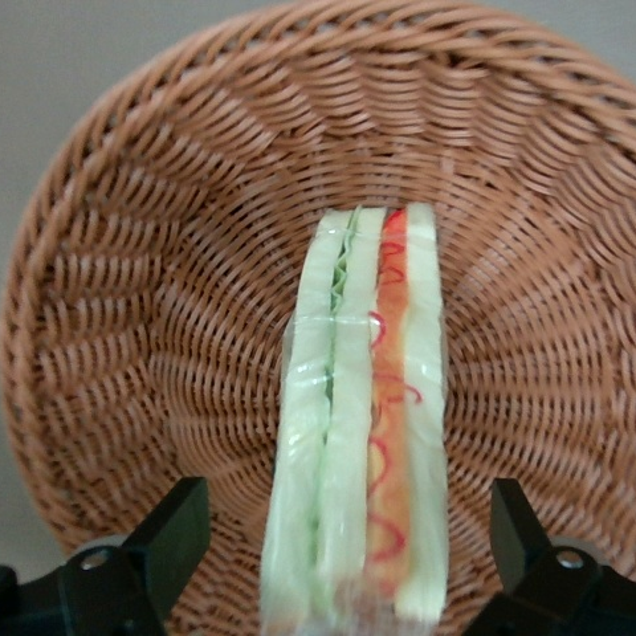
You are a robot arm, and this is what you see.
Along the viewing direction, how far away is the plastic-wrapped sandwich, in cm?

The depth is 13 cm.

